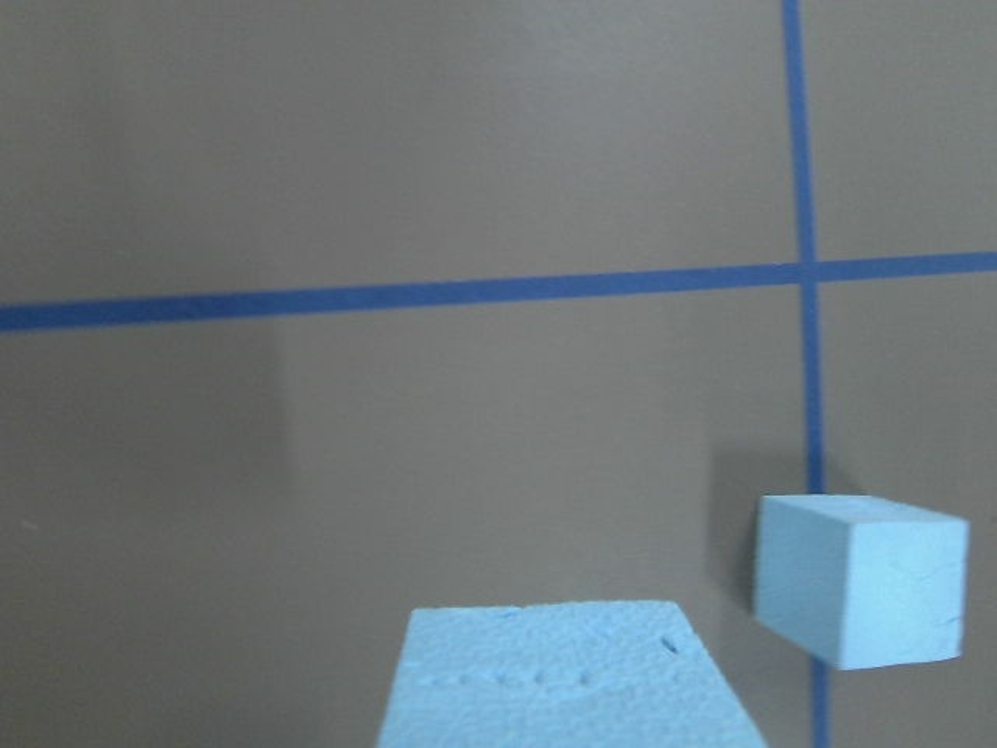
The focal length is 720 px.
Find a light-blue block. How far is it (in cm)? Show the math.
Location: (569, 673)
Edges: (396, 674), (720, 674)
Size in pixels = 720 - 396 = 324 px
Real size ~ 5.2 cm
Distance = focal length * real size / size in pixels = 720 * 5.2 / 324 = 11.6 cm
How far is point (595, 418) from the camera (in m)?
0.318
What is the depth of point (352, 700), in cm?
29.5
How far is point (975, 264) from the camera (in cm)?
37.0
